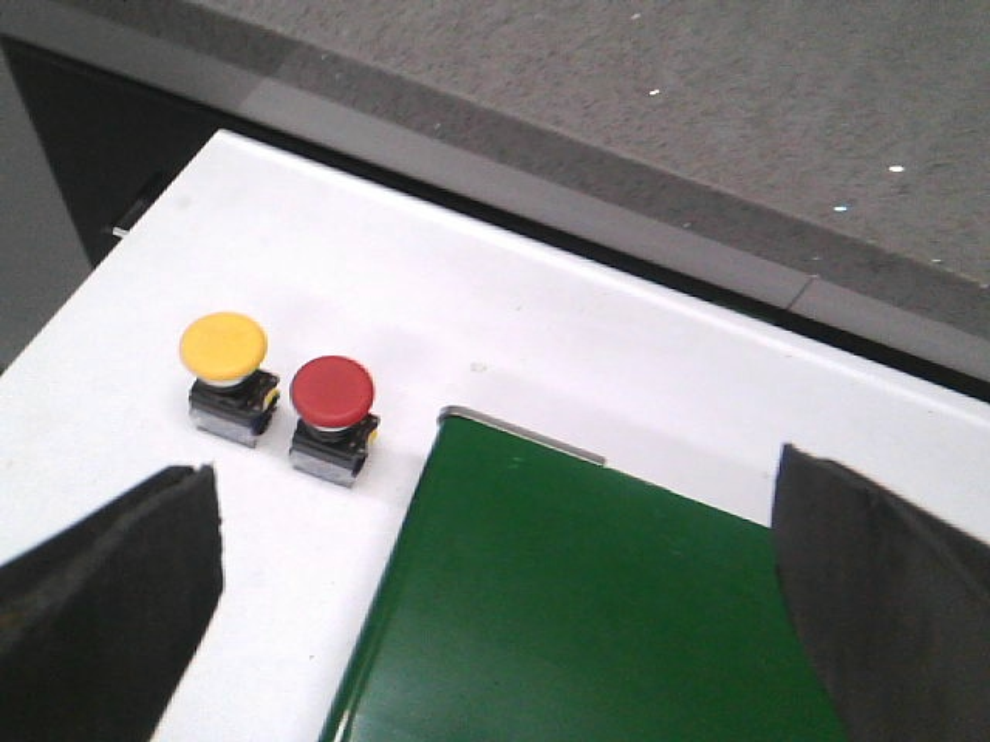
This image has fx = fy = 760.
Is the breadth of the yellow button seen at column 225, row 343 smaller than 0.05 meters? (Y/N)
Y.
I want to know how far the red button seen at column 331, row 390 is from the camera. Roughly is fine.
About 0.35 meters.
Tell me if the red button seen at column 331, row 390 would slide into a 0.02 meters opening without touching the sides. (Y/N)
N.
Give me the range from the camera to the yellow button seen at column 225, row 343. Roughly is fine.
About 0.36 meters.
